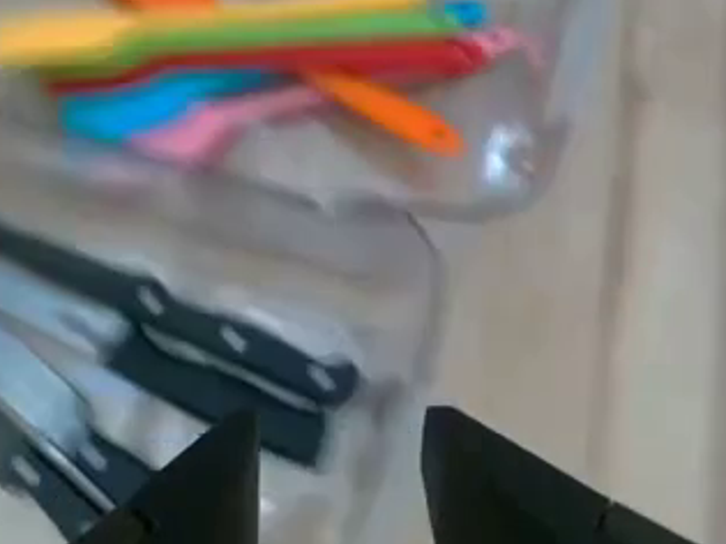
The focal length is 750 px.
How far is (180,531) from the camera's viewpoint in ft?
0.216

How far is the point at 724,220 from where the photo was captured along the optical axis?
35.3 cm

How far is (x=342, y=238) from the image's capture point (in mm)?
334

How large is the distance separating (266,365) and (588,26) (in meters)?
0.230

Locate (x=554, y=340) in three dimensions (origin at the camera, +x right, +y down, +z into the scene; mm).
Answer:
(79, 29, 328)

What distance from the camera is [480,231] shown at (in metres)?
0.341

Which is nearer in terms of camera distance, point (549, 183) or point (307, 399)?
point (307, 399)

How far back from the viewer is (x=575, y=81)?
1.220ft

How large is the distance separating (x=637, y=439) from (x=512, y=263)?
88 mm

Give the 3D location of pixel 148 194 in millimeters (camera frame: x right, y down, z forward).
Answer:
(-98, -35, 333)

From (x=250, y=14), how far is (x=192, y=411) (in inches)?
7.20

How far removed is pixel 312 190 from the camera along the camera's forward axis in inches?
13.41

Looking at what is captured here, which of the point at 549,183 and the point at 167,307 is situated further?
the point at 549,183

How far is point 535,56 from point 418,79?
64 mm

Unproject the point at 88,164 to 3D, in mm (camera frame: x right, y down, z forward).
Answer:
(-128, -50, 335)

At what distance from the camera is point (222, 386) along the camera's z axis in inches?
11.70

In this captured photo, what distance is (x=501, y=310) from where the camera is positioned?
13.01 inches

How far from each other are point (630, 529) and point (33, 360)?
0.280 metres

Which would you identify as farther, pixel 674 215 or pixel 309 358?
pixel 674 215

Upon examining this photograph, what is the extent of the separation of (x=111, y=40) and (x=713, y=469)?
1.020 ft

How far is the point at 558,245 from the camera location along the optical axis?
1.125 feet
